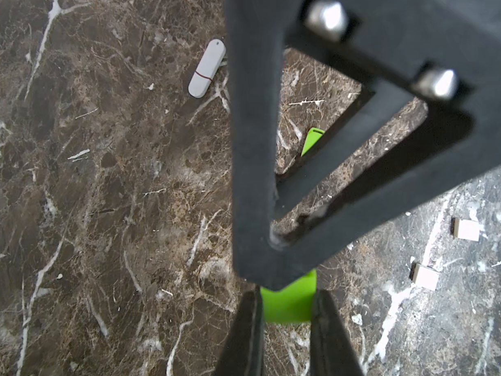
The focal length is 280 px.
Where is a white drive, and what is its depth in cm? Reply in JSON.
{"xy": [207, 68], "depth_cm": 28.1}
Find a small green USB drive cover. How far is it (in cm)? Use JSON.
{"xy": [289, 301], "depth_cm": 9.0}
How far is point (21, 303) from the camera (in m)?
0.287
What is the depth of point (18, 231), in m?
0.295
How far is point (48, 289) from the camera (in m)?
0.286
